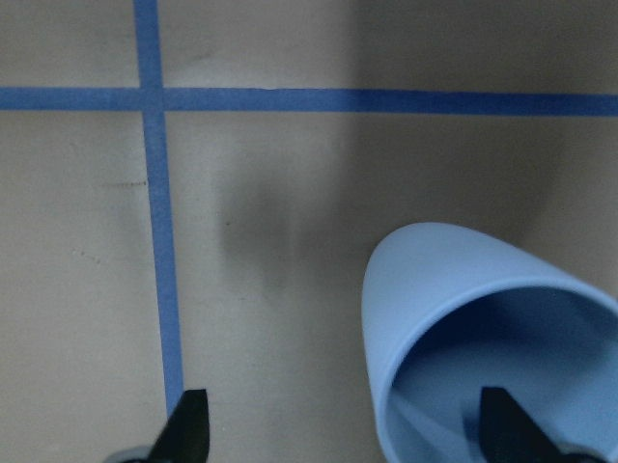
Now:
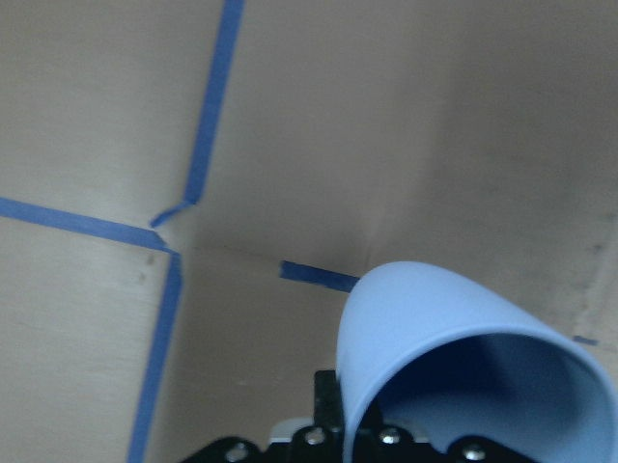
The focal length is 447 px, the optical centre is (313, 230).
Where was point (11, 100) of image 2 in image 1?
out of view
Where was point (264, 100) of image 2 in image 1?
out of view
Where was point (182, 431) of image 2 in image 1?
out of view
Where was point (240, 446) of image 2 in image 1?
on the gripper
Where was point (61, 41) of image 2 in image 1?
out of view
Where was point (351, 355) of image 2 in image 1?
moved
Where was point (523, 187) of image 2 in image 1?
out of view
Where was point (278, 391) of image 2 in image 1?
out of view
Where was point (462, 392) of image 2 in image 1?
moved
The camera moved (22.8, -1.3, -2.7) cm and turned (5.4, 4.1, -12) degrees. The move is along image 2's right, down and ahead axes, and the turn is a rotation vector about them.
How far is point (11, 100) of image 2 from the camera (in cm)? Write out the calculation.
Same point in image 1: out of view, so can't triangulate
Estimated depth ~ 22.8 cm
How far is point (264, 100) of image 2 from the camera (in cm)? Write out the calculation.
Same point in image 1: out of view, so can't triangulate
Estimated depth ~ 23.4 cm
